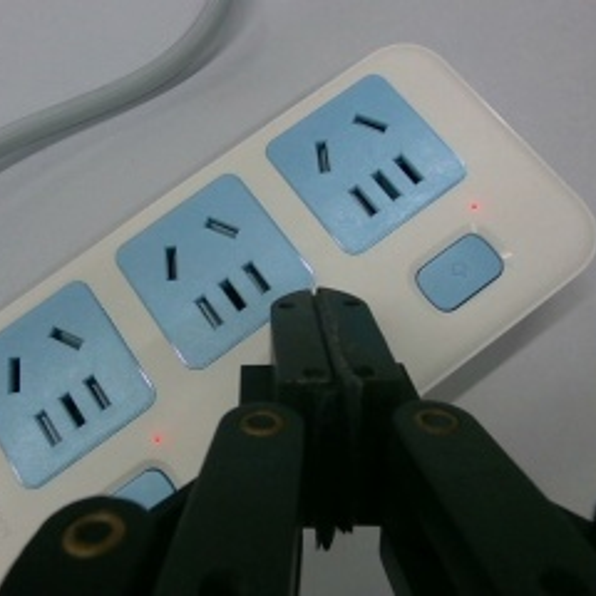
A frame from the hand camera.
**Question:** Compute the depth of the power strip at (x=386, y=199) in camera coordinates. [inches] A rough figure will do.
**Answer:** 5 in

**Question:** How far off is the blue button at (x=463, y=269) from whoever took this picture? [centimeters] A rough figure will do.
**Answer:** 12 cm

